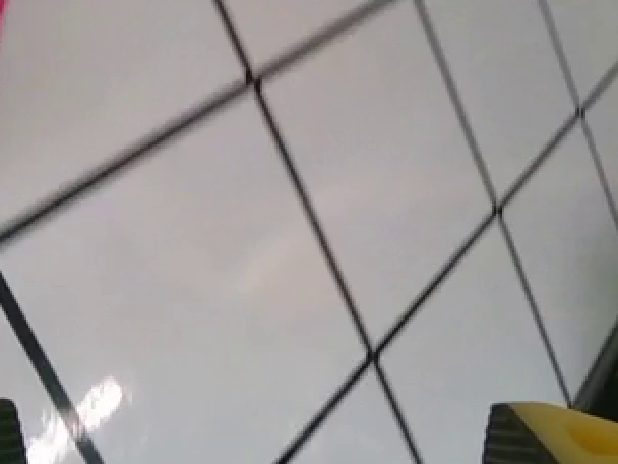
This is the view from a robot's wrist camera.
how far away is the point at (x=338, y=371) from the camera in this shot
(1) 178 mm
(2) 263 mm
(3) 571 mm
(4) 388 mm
2
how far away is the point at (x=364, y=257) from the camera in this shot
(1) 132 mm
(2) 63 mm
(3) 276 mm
3
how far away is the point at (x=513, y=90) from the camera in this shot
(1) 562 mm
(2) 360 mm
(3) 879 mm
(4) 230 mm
2
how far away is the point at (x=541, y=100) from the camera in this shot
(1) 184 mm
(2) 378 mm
2
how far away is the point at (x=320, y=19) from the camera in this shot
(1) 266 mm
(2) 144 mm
1
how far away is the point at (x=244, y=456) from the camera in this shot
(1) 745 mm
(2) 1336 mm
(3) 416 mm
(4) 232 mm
4
